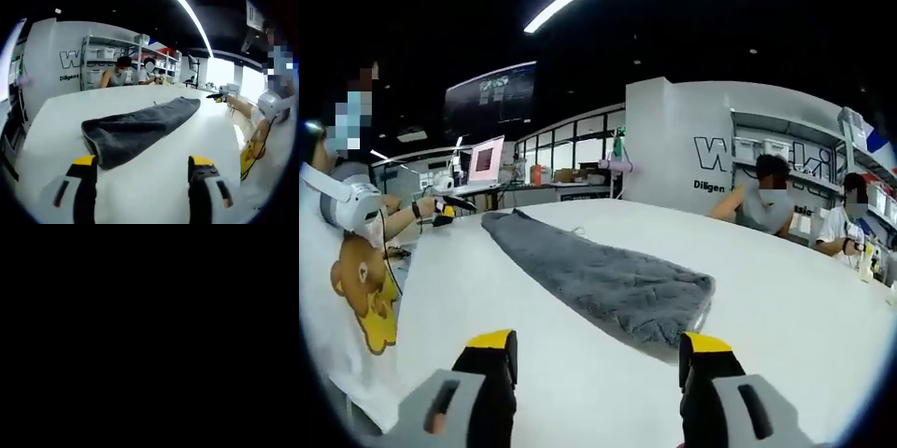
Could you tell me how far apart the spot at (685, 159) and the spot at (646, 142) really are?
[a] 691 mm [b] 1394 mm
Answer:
a
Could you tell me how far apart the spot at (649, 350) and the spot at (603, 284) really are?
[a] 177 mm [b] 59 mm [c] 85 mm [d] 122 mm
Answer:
d
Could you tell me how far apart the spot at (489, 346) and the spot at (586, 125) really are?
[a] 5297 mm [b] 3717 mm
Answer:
a
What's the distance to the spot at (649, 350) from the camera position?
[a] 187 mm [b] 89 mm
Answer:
a
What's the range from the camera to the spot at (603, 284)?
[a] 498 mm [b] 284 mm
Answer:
b
